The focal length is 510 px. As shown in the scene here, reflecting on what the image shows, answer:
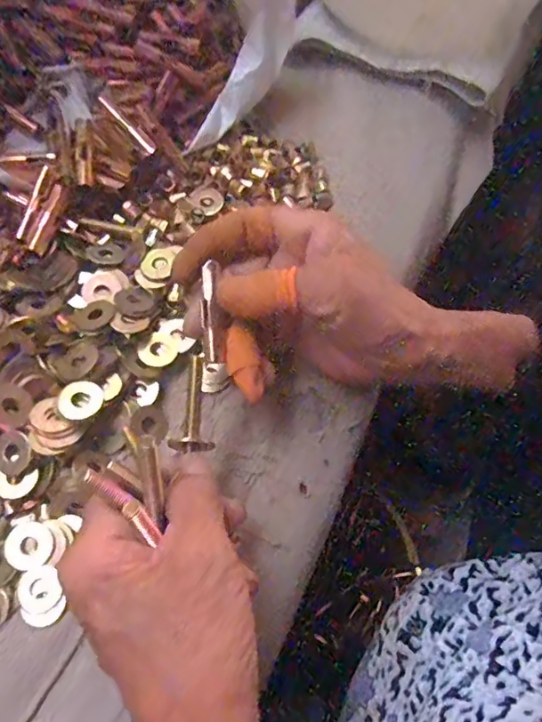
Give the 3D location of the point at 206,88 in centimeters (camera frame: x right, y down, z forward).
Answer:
(-4.1, -17.5, 33.5)

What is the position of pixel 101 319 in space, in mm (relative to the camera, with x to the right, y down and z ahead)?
(-90, -22, 272)

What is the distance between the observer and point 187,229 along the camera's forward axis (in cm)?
30.6

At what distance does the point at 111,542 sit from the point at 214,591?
44 millimetres

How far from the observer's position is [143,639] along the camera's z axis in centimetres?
16.9

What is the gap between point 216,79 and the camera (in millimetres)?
335

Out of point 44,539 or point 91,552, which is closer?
point 91,552

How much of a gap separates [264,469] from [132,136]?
0.717ft

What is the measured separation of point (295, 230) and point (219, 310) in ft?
0.167

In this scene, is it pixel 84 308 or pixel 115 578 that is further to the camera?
pixel 84 308

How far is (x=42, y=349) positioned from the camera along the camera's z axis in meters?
0.260

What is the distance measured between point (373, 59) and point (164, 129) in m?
0.152

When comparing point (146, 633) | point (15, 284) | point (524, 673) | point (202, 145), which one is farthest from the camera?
point (202, 145)

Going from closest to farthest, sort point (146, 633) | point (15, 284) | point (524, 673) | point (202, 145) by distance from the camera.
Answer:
point (146, 633), point (524, 673), point (15, 284), point (202, 145)

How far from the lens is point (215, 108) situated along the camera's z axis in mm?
333

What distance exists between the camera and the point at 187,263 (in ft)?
0.799

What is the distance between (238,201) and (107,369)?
136 mm

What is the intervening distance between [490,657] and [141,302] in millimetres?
255

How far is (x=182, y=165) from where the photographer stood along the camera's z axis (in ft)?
1.094

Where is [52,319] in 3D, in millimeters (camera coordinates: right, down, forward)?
(-115, -22, 270)

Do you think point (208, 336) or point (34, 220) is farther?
point (34, 220)

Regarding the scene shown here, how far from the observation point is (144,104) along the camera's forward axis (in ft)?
1.061

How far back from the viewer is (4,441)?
9.75 inches
